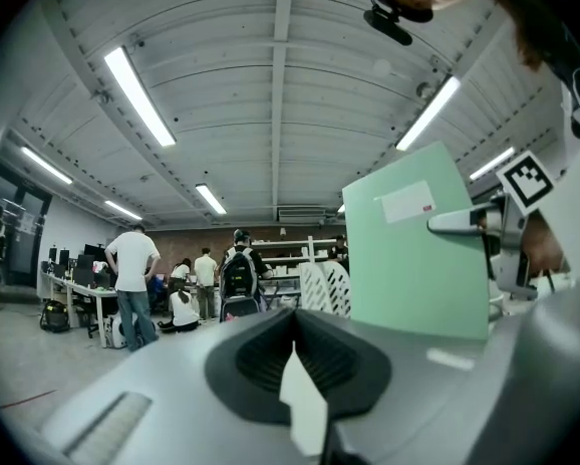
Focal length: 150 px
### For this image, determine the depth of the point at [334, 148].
2.15 metres

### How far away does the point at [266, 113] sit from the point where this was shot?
1.55 metres

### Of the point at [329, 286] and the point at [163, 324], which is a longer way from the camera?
the point at [163, 324]

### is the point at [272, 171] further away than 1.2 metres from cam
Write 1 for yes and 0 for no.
1

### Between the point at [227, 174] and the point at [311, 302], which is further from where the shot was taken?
the point at [227, 174]

